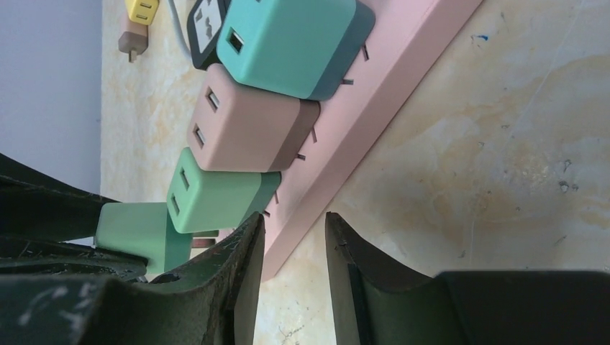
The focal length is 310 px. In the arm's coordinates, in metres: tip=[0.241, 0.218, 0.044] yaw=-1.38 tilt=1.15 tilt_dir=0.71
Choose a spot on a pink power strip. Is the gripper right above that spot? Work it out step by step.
Pink power strip: at (418, 25)
Spot straight below the gripper: (340, 214)
Gap right in the picture ~ 0.062 m
Gap up in the picture ~ 0.070 m
Picture right, in the arm's axes = (cos(yaw), sin(yaw)) = (cos(-1.38), sin(-1.38)) = (0.190, -0.982)
Picture up, in the arm's axes = (-sin(yaw), cos(yaw)) = (0.982, 0.190)
Move = gap right * picture right + gap up * picture up = 0.062 * (0.190, -0.982) + 0.070 * (0.982, 0.190) = (0.081, -0.048) m
New position = tip + move = (0.241, 0.218) + (0.081, -0.048) = (0.322, 0.170) m
Length of the move = sqrt(0.081**2 + (-0.048)**2) = 0.094 m
Lined up (within 0.02 m)? 0.094 >= 0.02, so no
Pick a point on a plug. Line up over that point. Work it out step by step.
Plug: at (248, 120)
Spot straight below the gripper: (340, 214)
Gap right in the picture ~ 0.010 m (as if seen from straight overhead; perspective puts the point's pixel left of the landing spot)
Gap up in the picture ~ 0.040 m
Picture right, in the arm's axes = (cos(yaw), sin(yaw)) = (cos(-1.38), sin(-1.38)) = (0.190, -0.982)
Picture up, in the arm's axes = (-sin(yaw), cos(yaw)) = (0.982, 0.190)
Move = gap right * picture right + gap up * picture up = 0.010 * (0.190, -0.982) + 0.040 * (0.982, 0.190) = (0.041, -0.002) m
New position = tip + move = (0.241, 0.218) + (0.041, -0.002) = (0.282, 0.216) m
Length of the move = sqrt(0.041**2 + (-0.002)**2) = 0.041 m
Lined up before the move (within 0.02 m)? 0.041 >= 0.02, so no
